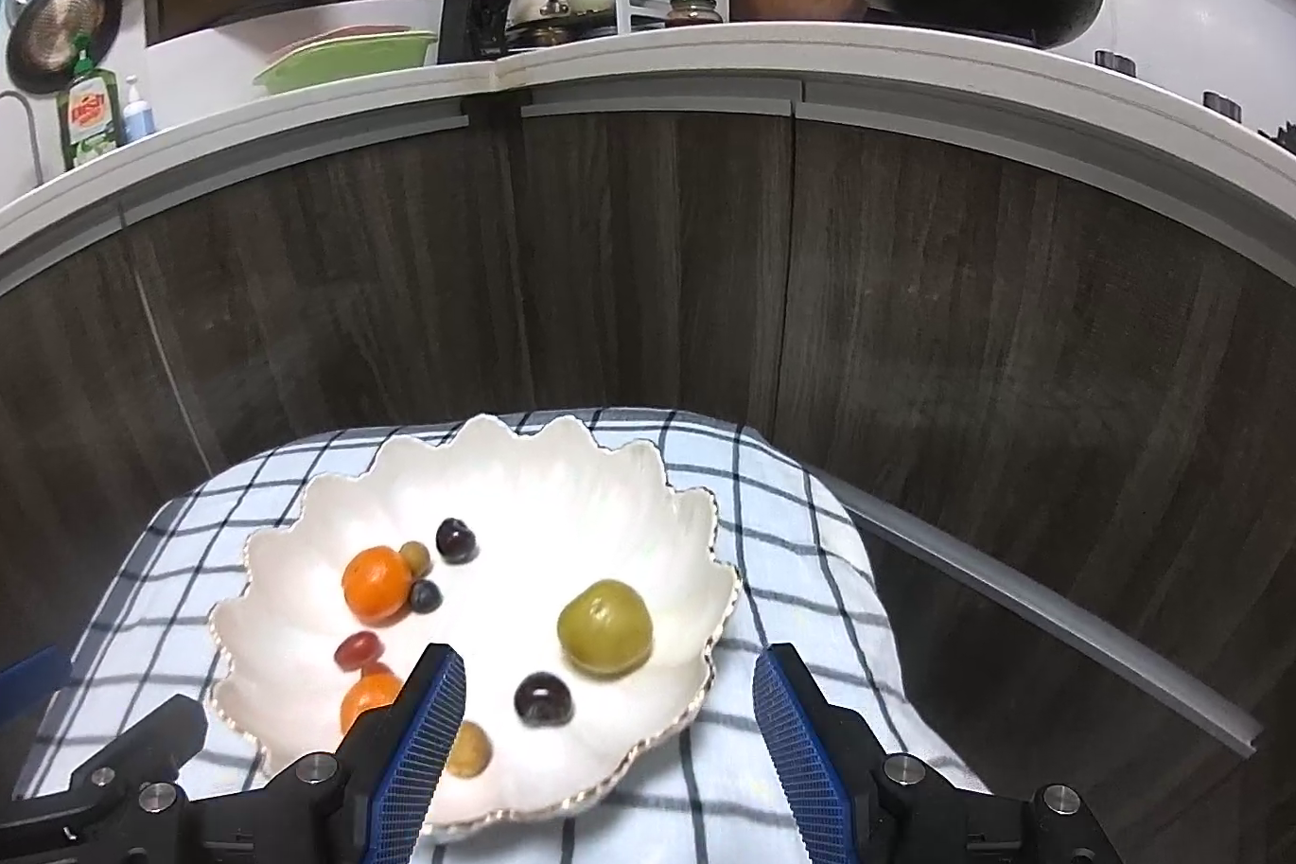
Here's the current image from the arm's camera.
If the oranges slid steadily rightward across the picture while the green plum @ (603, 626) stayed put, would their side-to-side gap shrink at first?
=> Yes.
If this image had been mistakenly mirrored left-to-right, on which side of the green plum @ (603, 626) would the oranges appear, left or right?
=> Right.
